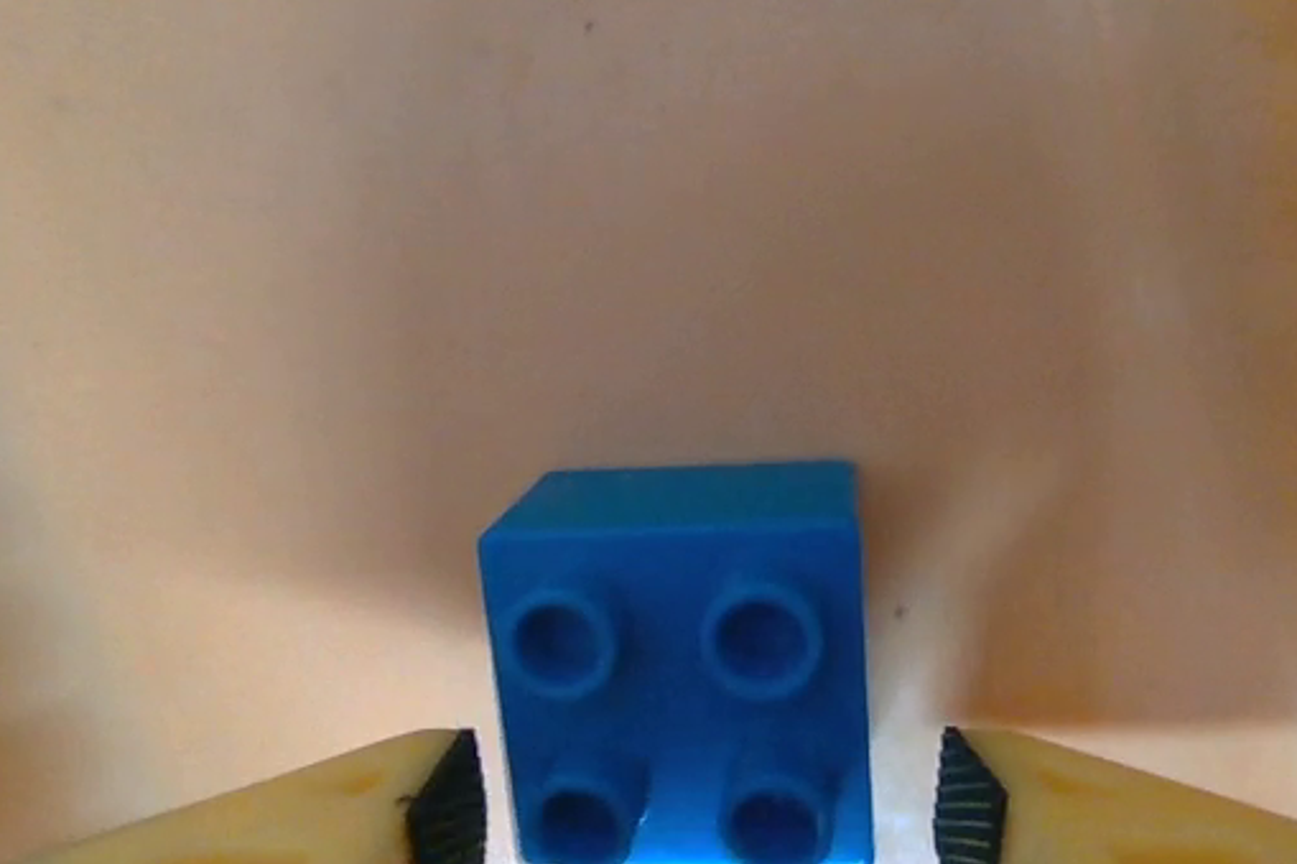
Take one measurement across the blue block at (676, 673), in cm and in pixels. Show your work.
Real size ~ 3.1 cm
Endpoints: (497, 680), (864, 666)
Size in pixels = sqrt((864 - 497)**2 + (680 - 666)**2) = 367 px
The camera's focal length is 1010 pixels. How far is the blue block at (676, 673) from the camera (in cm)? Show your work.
Depth = focal length * real size / size in pixels = 1010 * 3.1 / 367 = 8.5 cm
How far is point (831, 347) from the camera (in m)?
0.095
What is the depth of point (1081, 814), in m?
0.072
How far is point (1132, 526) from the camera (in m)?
0.093
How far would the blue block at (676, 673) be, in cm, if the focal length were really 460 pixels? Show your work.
Depth = focal length * real size / size in pixels = 460 * 3.1 / 367 = 3.9 cm
